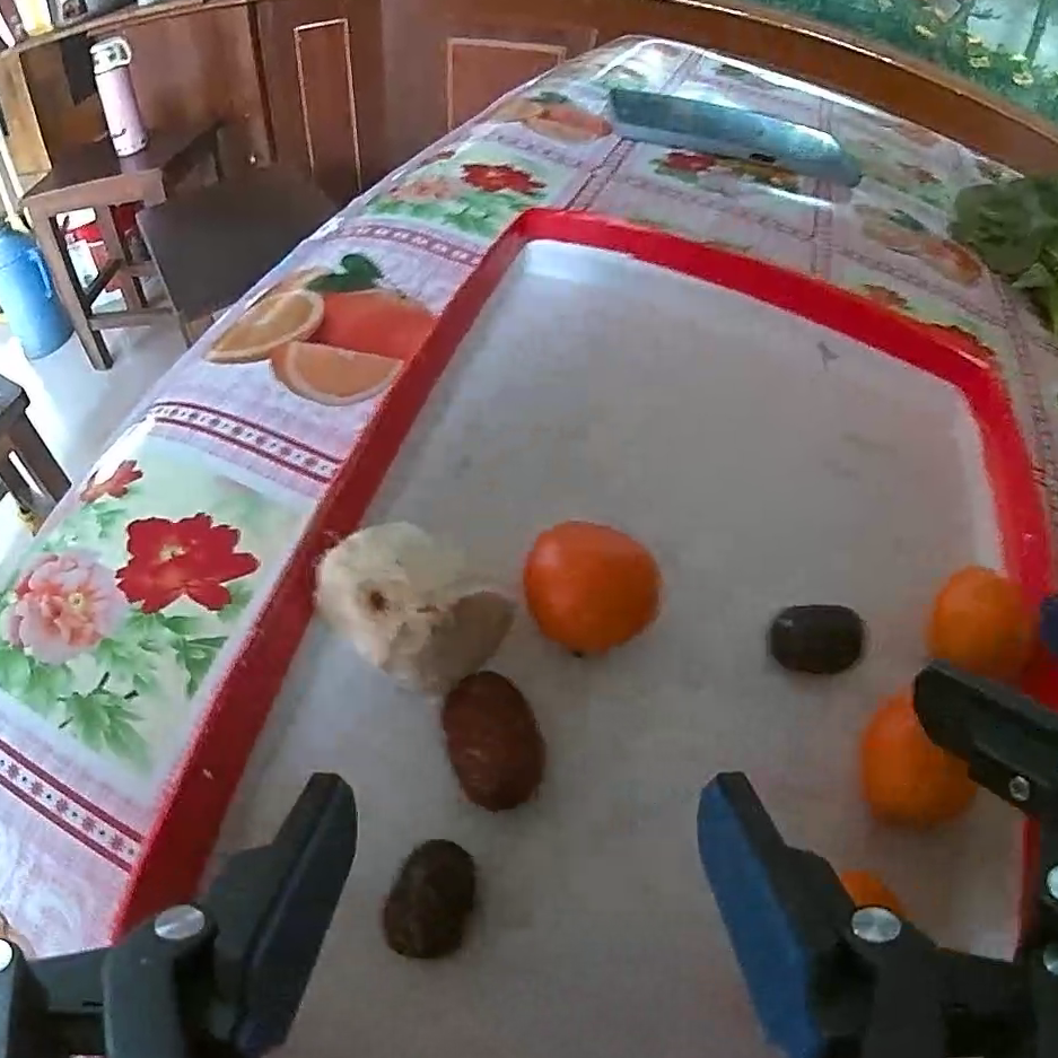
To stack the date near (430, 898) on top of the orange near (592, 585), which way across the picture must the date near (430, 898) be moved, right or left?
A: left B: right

B

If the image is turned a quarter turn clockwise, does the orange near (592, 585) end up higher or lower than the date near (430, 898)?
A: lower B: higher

A

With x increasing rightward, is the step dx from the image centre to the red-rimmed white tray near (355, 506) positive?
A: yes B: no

B

